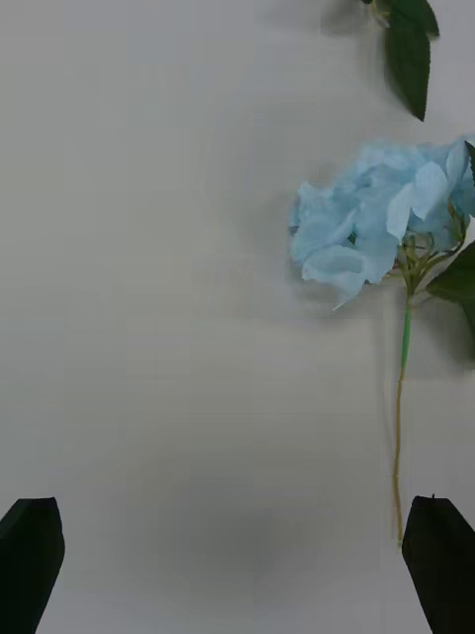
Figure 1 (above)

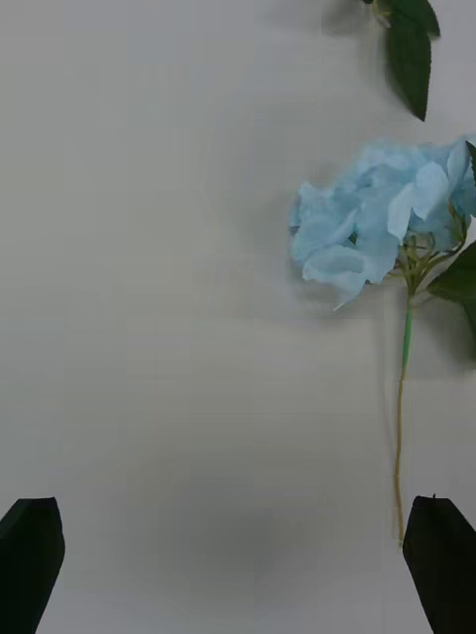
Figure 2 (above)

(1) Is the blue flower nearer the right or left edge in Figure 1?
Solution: right
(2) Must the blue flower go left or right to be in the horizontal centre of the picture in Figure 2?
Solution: left
